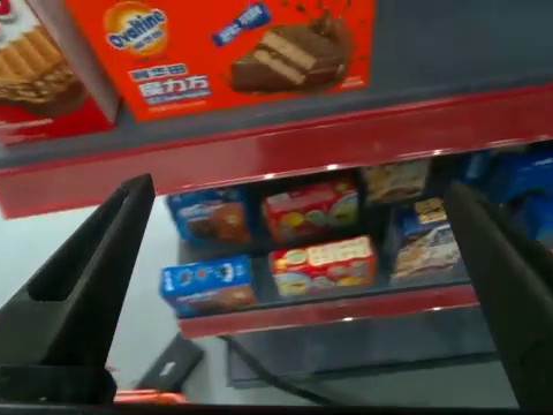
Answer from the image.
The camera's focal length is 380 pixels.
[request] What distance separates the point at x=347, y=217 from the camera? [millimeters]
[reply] 675
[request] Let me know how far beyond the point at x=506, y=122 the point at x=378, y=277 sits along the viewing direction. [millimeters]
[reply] 333
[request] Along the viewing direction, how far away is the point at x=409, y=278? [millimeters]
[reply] 624
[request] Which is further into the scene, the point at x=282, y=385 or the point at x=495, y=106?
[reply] point at x=282, y=385
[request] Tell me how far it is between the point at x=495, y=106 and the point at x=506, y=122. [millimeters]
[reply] 19
